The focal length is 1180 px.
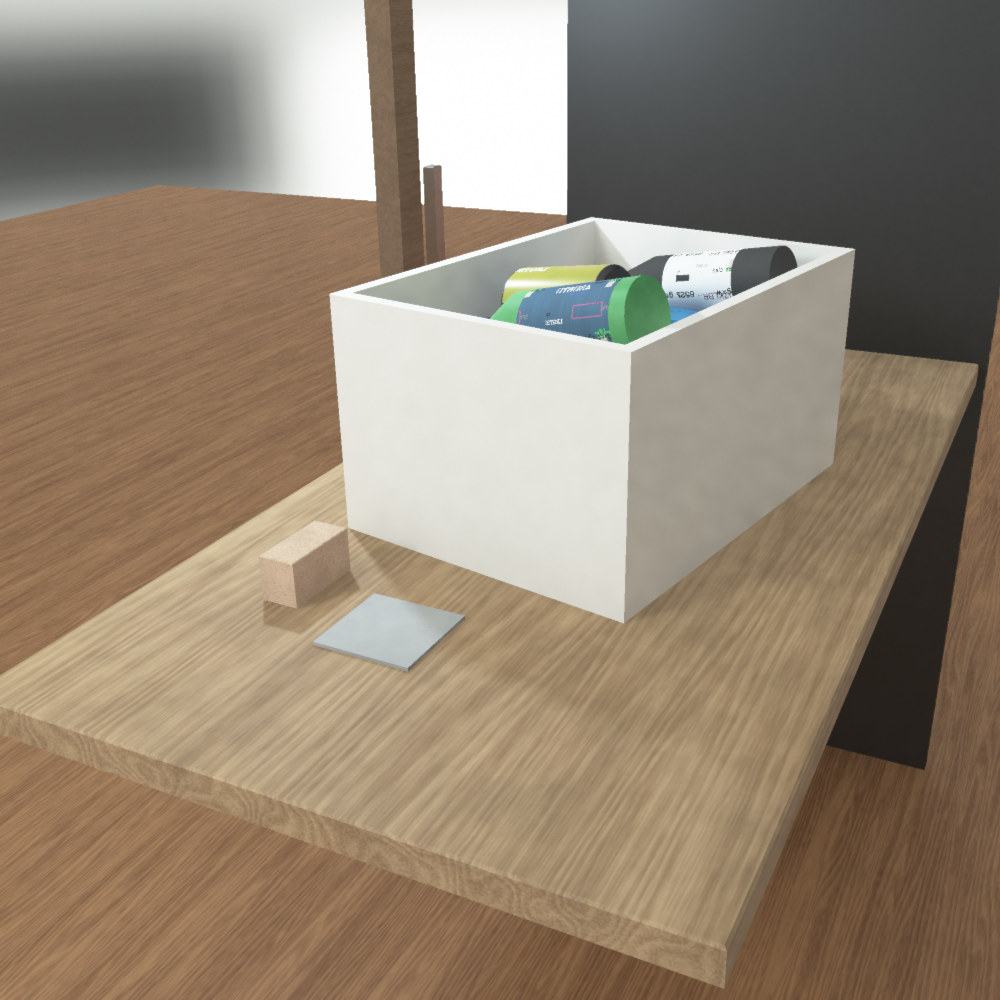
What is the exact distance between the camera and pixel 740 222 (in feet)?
5.136

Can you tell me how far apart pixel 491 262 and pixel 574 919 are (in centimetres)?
67.7

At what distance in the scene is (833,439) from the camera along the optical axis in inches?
46.93

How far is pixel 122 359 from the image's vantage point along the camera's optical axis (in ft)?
12.213

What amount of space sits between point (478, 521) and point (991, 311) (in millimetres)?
833

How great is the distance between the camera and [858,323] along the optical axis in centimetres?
154.5

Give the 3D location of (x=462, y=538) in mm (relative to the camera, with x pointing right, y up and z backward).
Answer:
(-32, -33, -1001)

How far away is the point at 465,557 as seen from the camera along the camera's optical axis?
3.303 feet

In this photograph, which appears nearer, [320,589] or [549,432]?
[549,432]

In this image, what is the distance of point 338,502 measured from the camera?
114.3cm

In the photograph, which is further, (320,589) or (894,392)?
(894,392)

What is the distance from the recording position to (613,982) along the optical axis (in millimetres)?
1393

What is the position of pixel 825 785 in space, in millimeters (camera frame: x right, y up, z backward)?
(475, -417, -1720)

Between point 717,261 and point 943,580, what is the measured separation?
28.74 inches

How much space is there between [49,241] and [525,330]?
5.125 metres

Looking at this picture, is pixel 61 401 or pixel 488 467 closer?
pixel 488 467

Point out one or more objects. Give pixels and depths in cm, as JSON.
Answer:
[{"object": "tile", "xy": [389, 631], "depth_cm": 91.1}]

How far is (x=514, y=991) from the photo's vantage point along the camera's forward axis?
4.540 ft
